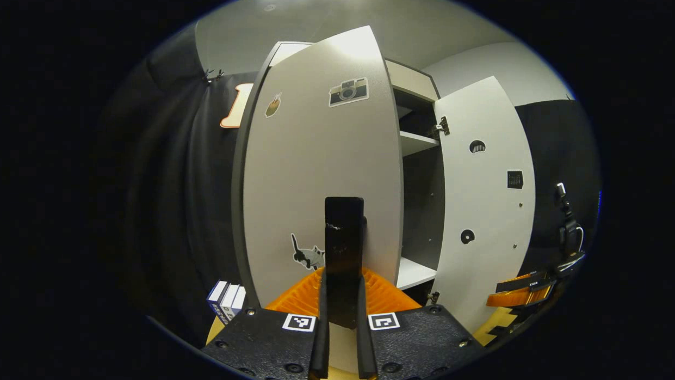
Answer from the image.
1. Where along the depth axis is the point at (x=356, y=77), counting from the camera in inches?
6.4 inches
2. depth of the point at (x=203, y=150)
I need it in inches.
23.1 inches
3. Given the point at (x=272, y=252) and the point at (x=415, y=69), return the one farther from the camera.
the point at (x=415, y=69)
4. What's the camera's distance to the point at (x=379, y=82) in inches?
5.9 inches
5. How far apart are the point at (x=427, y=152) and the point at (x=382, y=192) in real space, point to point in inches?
18.0 inches
